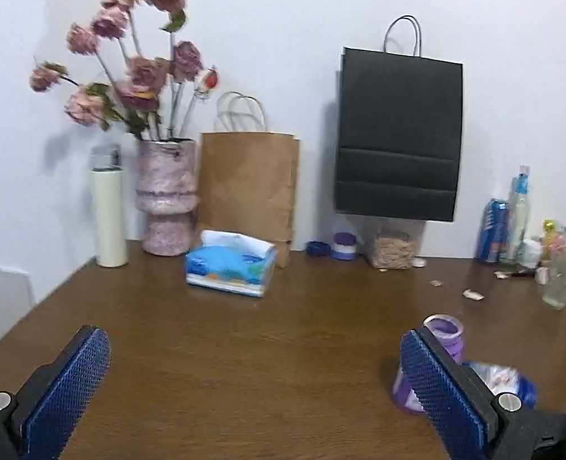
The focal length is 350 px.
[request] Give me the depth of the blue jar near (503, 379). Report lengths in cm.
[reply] 27.9
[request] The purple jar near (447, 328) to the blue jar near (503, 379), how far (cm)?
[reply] 8.7
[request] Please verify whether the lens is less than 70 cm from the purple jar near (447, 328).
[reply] Yes.
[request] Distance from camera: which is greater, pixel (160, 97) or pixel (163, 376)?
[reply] pixel (160, 97)
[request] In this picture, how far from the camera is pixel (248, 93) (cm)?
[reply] 69.5
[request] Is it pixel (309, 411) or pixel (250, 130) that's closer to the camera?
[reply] pixel (309, 411)
